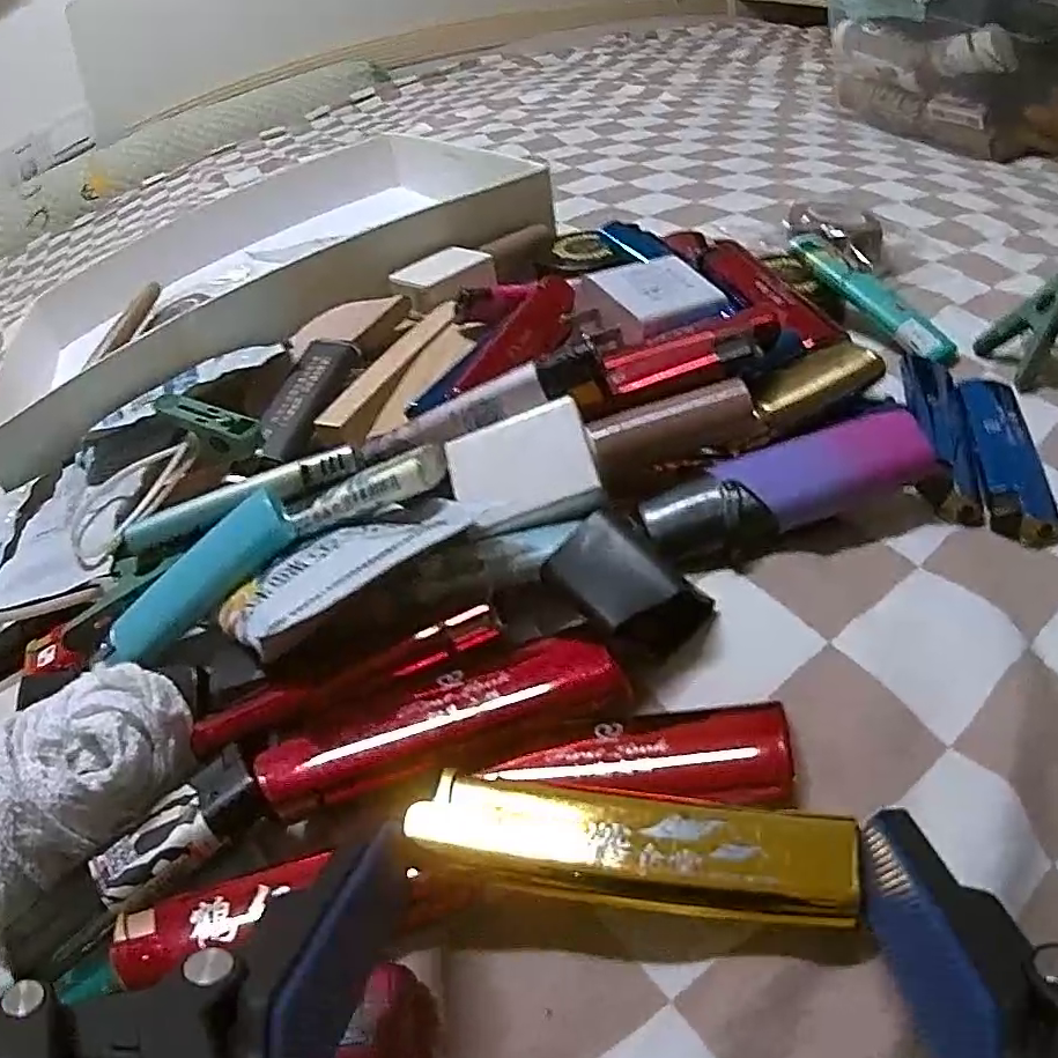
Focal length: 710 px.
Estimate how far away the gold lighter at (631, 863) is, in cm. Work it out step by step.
Actual span ≈ 1.9 cm
Edges: (626, 906), (639, 797)
Apparent span = √((639 − 626)² + (906 − 797)²) = 110 px
Depth = focal length × actual span / apparent span = 710 × 1.9 / 110 = 12.3 cm
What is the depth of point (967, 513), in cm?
18.6
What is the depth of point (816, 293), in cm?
26.2
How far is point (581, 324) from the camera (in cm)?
24.2
